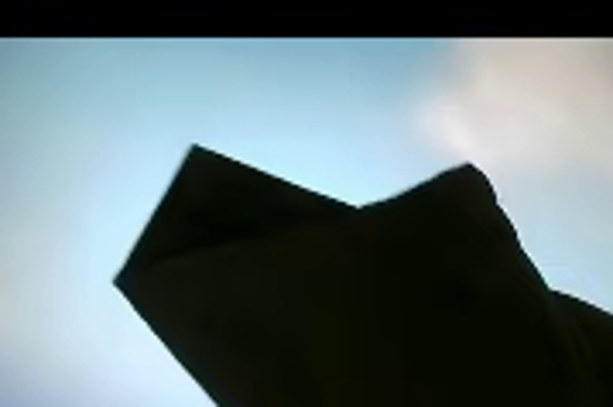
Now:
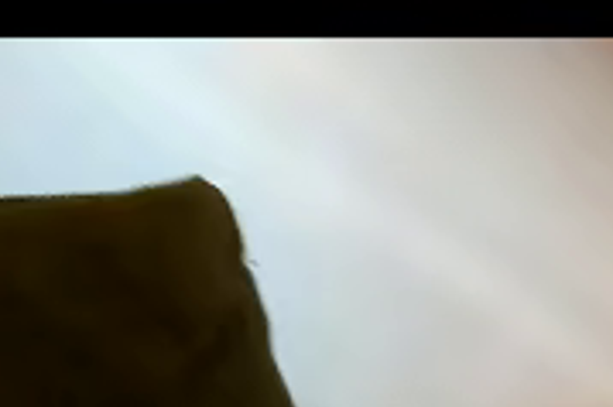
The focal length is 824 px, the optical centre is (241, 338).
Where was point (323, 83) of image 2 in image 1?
[523, 92]
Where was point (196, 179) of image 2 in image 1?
[462, 162]
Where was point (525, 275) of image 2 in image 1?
out of view
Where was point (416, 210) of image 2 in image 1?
[599, 147]
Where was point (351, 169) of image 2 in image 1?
[552, 134]
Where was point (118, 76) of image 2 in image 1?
[405, 120]
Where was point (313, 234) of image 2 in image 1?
[538, 175]
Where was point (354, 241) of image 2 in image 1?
[564, 173]
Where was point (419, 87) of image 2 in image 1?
[583, 78]
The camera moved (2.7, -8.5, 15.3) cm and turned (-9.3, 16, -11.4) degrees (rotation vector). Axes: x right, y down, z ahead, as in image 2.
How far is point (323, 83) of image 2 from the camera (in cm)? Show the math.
Same point in image 1: (523, 92)
Lens distortion: small
Corrected for the turn = (523, 92) rotated by (9.3, -16, 11.4) degrees = (348, -2)
Disparity in y = -2 − 83 = -85 px
Pixels from centre = -2 − 338 = -340 px
Depth = (focal length × move down − pixels from centre × move ahead) / disparity = (824 × (-8.5) − (-340) × 15.3) / (-85) = (-7004 − (-5202)) / (-85) = -1802 / (-85) = 21.2 cm
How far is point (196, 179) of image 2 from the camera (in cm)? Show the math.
Same point in image 1: (462, 162)
Lens distortion: small
Corrected for the turn = (462, 162) rotated by (9.3, -16, 11.4) degrees = (276, 52)
Disparity in y = 52 − 179 = -127 px
Pixels from centre = 52 − 338 = -286 px
Depth = (focal length × move down − pixels from centre × move ahead) / disparity = (824 × (-8.5) − (-286) × 15.3) / (-127) = (-7004 − (-4375.8)) / (-127) = -2628.2 / (-127) = 20.7 cm
